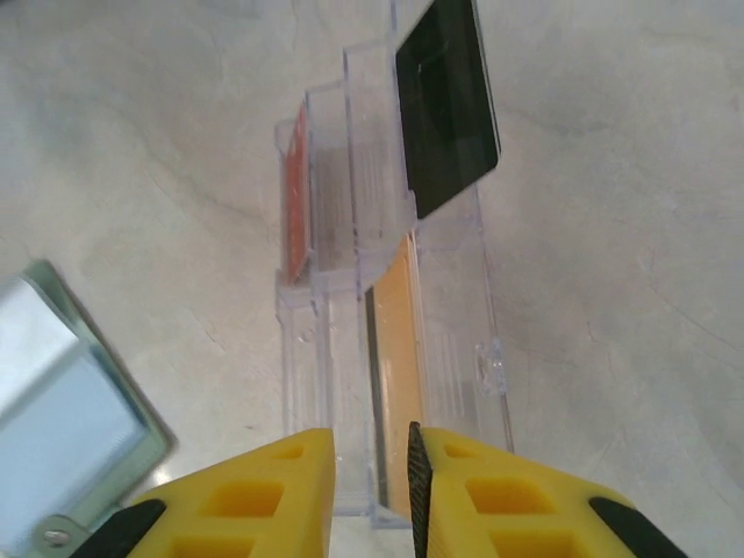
To touch the black card at x=448, y=105, the robot must shift its gripper 2.7 cm right, 5.7 cm up and 10.5 cm forward.
In the gripper's forward direction, the gap from the tips to the orange card at x=401, y=350 measures 6.1 cm.
Relative to my fingers, the orange card at x=401, y=350 is on my right.
